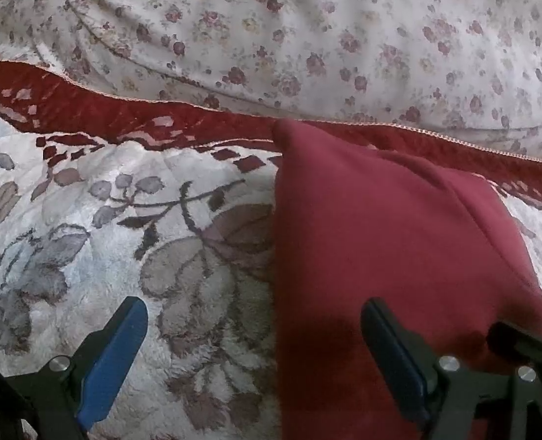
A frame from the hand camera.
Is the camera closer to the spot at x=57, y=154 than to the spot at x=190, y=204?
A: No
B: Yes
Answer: A
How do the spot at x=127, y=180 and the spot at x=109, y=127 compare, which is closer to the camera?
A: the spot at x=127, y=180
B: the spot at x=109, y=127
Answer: A
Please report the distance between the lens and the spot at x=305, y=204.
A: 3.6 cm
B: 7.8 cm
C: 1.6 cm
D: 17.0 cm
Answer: D
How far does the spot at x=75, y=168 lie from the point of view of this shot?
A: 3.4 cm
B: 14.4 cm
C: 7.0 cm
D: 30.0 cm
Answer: D
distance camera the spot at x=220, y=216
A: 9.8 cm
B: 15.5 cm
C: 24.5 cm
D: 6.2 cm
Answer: C
